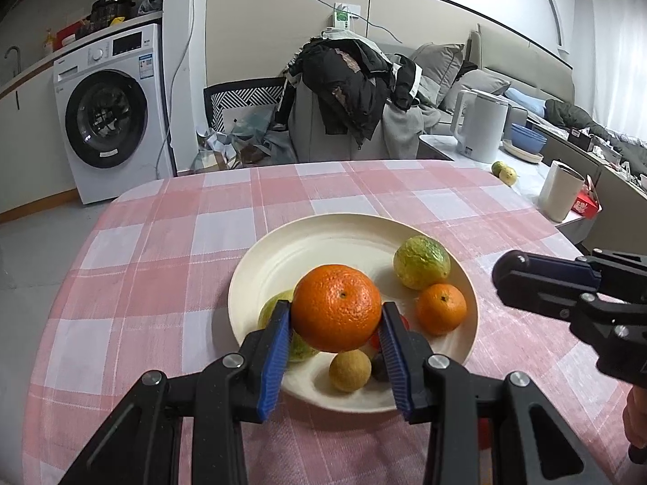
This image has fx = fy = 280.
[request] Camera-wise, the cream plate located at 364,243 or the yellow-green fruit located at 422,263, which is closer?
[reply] yellow-green fruit
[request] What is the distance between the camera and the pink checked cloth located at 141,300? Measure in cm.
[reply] 20.2
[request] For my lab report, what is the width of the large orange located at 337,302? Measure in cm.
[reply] 3.7
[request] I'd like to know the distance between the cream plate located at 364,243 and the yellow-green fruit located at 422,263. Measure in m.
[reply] 0.079
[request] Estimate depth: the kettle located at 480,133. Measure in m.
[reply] 0.743
